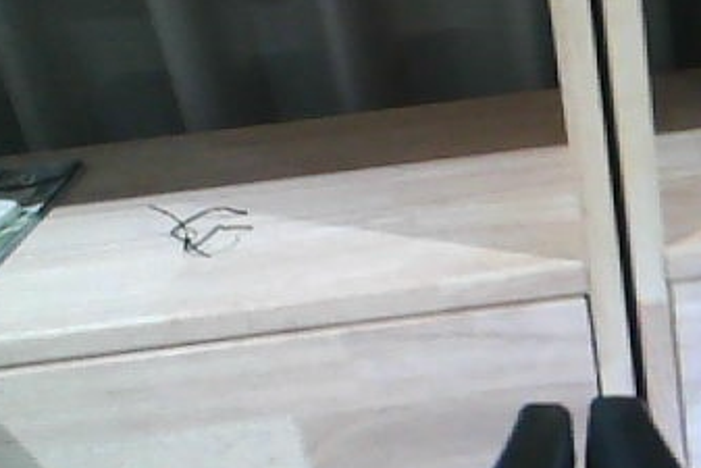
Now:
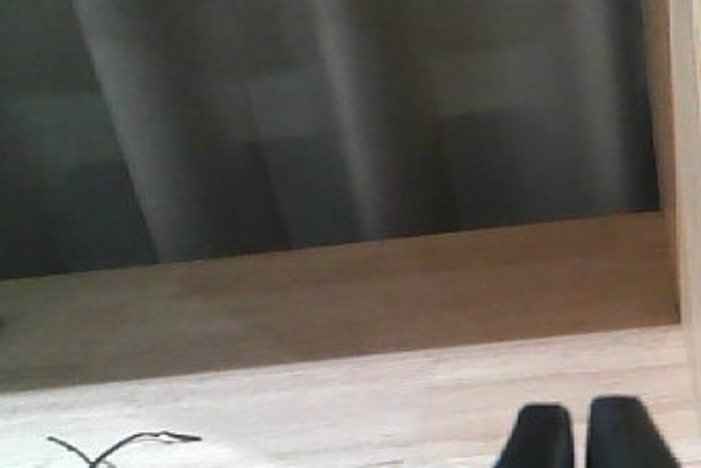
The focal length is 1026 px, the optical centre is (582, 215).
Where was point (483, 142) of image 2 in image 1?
[434, 49]
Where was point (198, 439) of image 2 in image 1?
[245, 213]
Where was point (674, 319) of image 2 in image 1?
[566, 142]
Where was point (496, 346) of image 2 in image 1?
[444, 161]
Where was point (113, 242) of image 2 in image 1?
[151, 131]
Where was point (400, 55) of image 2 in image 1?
out of view
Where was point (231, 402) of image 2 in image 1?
[265, 196]
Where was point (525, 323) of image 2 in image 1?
[464, 149]
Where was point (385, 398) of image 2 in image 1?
[370, 189]
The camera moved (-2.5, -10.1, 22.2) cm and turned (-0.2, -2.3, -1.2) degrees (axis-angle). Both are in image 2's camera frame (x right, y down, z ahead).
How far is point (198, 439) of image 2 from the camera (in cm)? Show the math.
Same point in image 1: (245, 213)
Lens distortion: small
With the camera's turn undone = (245, 213) rotated by (0.2, 2.3, 1.2) degrees = (290, 203)
Parallax in y = 203 - 439 = -236 px
Pixels from centre = 203 - 215 = -12 px
Depth = (focal length * move down - pixels from centre * move ahead) / parallax = (1026 * (-10.1) - (-12) * 22.2) / (-236) = (-10362.6 - (-266.4)) / (-236) = -10096.2 / (-236) = 42.8 cm
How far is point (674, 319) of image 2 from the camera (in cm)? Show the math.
Same point in image 1: (566, 142)
Lens distortion: small
With the camera's turn undone = (566, 142) rotated by (0.2, 2.3, 1.2) degrees = (609, 138)
Parallax in y = 138 - 319 = -181 px
Pixels from centre = 138 - 215 = -77 px
Depth = (focal length * move down - pixels from centre * move ahead) / parallax = (1026 * (-10.1) - (-77) * 22.2) / (-181) = (-10362.6 - (-1709.4)) / (-181) = -8653.2 / (-181) = 47.8 cm
